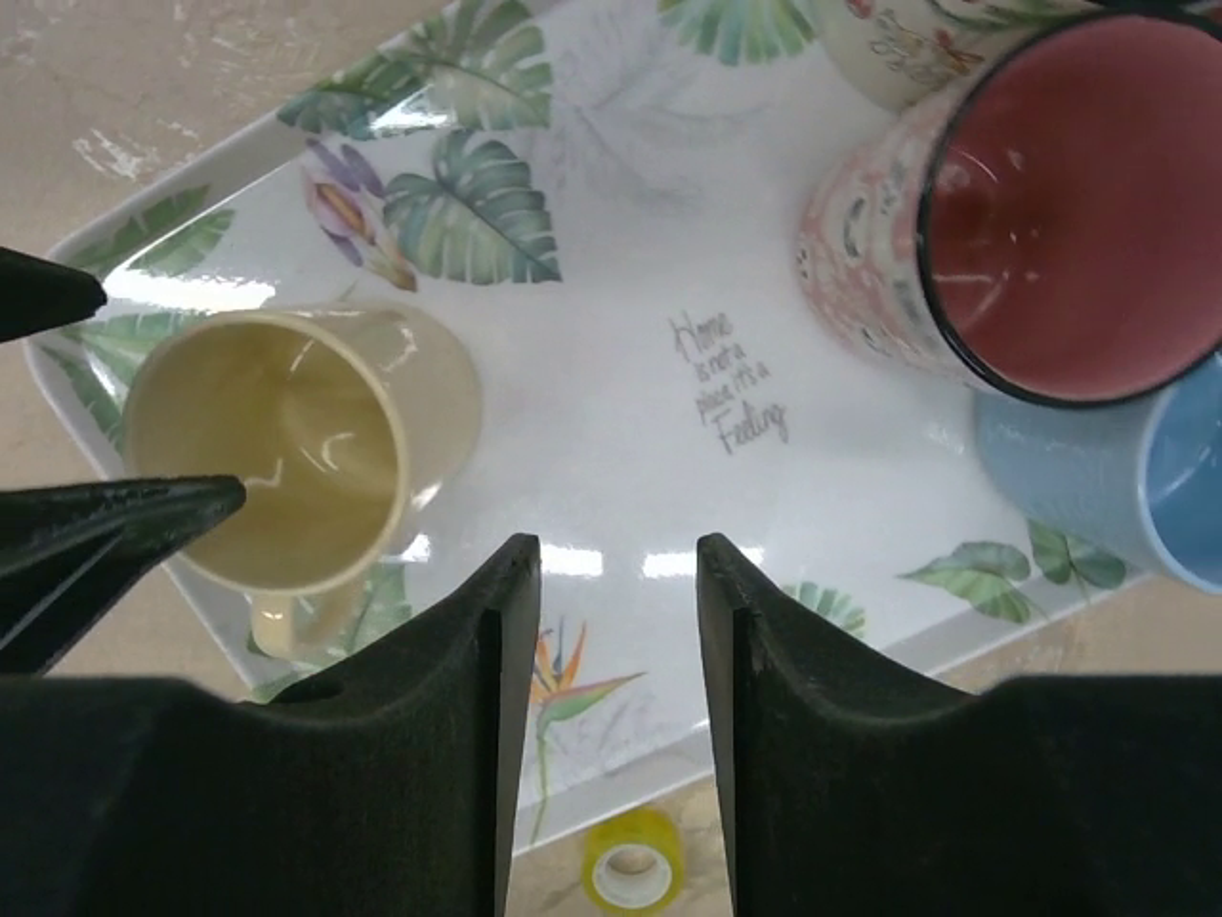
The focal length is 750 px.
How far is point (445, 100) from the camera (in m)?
0.269
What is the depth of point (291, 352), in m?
0.253
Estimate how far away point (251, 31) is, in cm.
26.7
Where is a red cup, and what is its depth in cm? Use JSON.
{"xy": [1020, 247], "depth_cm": 26.4}
